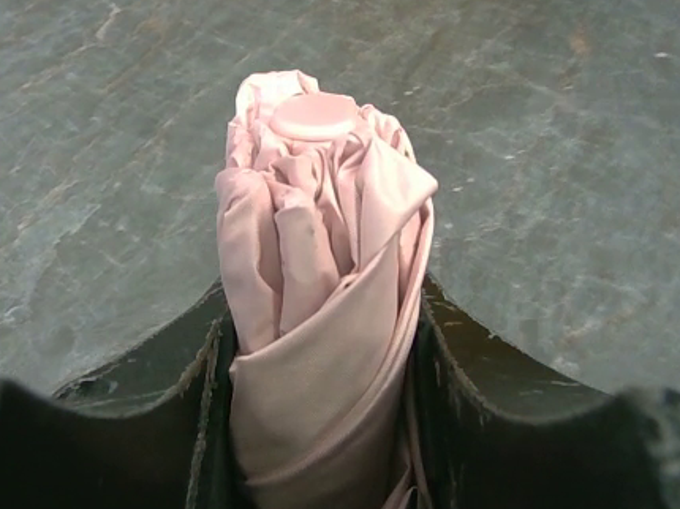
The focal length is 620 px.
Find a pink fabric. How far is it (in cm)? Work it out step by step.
Location: (324, 222)
Edge pixels: (235, 321), (417, 320)
Size in pixels = √((417 - 235)² + (321 - 320)²) = 182 px
Actual size ≈ 2.8 cm
Depth = focal length × actual size / size in pixels = 620 × 2.8 / 182 = 9.5 cm
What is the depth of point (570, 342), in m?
0.272
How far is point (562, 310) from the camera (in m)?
0.282
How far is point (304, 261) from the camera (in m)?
0.088
